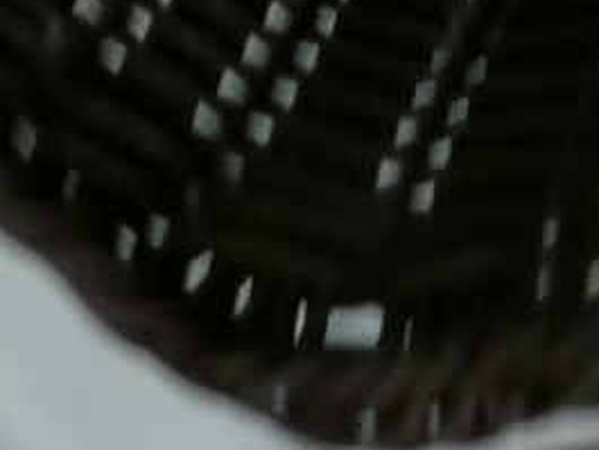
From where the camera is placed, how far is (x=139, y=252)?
18.6cm

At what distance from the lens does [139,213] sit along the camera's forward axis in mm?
189

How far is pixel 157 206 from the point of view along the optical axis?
0.19 m

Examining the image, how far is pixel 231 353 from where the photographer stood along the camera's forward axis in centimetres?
18.1

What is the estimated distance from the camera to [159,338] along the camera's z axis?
18.3 centimetres

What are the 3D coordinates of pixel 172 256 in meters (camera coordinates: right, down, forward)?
(-0.017, 0.004, 0.188)

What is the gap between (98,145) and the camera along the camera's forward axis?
189mm

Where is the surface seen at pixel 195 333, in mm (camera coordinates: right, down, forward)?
(-14, 14, 183)

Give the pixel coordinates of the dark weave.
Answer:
(353, 35)

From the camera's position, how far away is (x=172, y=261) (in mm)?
188

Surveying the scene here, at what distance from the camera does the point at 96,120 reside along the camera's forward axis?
7.49 inches
